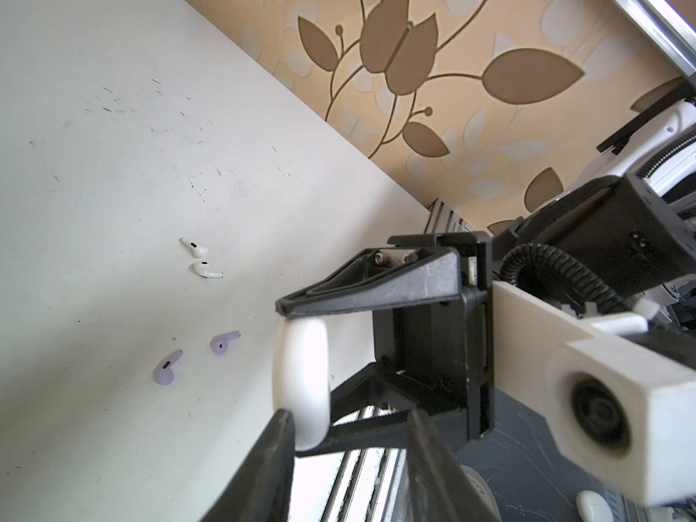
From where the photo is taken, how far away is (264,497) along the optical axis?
65mm

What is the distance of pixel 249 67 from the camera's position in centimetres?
57.8

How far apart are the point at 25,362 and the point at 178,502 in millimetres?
167

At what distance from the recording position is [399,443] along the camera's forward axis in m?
0.131

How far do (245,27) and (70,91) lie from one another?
39.6 cm

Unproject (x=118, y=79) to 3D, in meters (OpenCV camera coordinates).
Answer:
(-0.328, -0.244, 0.420)

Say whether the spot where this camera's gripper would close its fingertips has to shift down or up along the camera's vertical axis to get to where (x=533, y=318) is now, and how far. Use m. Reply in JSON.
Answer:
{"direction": "up", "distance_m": 0.027}

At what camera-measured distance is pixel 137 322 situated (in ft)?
0.961

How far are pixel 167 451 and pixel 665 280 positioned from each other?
14.65 inches

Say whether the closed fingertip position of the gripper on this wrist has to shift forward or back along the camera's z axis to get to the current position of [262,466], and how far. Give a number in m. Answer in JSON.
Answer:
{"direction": "back", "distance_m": 0.025}

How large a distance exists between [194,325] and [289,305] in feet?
0.806

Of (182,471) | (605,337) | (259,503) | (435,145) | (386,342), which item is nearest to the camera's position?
(259,503)

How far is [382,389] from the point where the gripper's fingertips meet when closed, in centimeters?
8.0

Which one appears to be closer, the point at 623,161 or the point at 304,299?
the point at 304,299

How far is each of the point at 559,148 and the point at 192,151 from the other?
62.2 centimetres

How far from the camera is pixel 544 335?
120mm

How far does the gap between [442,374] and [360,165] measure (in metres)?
0.504

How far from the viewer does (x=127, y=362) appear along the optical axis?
0.902 ft

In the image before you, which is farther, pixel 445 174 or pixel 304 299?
pixel 445 174

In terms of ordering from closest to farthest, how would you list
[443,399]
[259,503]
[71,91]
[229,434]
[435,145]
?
[259,503] < [443,399] < [229,434] < [71,91] < [435,145]

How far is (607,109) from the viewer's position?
0.470 meters

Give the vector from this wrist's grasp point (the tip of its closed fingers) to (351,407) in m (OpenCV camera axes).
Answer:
(0.001, 0.030, 0.076)

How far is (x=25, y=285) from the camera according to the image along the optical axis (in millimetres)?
267

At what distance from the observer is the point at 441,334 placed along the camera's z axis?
0.152 m

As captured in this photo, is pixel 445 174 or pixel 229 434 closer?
pixel 229 434

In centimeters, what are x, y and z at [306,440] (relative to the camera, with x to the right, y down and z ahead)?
(-1.5, 6.2, 10.8)

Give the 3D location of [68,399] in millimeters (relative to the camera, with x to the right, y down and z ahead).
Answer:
(-233, 108, 246)
